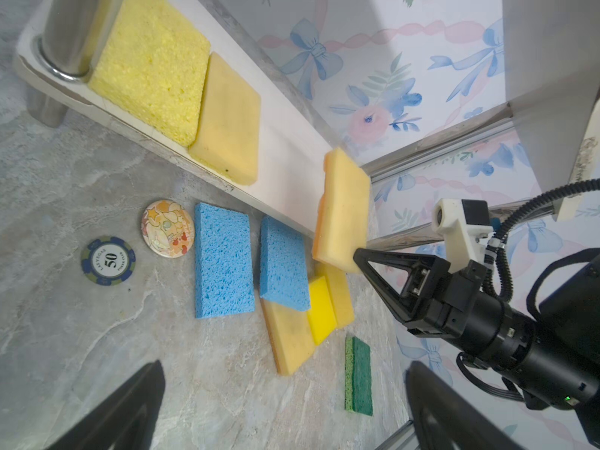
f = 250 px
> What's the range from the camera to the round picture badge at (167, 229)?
250 mm
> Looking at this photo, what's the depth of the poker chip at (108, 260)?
205 mm
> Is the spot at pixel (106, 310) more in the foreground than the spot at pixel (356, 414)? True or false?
true
